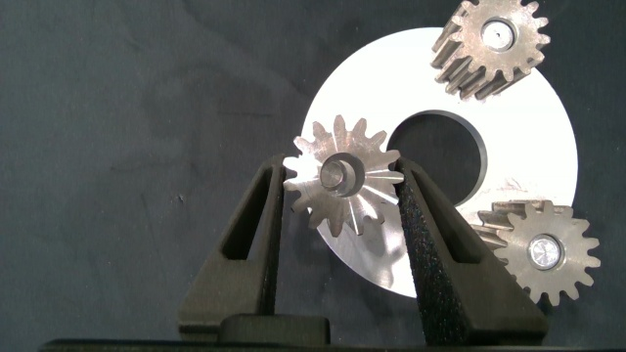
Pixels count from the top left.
For this image, is the camera closer to point (524, 96) or not, when compared with the pale pin tops at (498, 34)? (Y/N) N
Of point (343, 125) and point (56, 71), which has the smaller depth? point (343, 125)
Distance of the white disc at (548, 147) relative to the pale pin tops at (498, 34)? Measure in millimeters. about 63 millimeters
Checking: how far is point (554, 86) from point (282, 248)? Measure in millimeters. about 169 millimeters
Could you check if the white disc at (548, 147) is closer to the camera than 70 millimeters? (Y/N) N
How far off is point (554, 86) from whoever took this picture? Measure in millimeters. about 168 millimeters
Report the depth value at point (285, 256). Measure in millimeters. about 167 millimeters
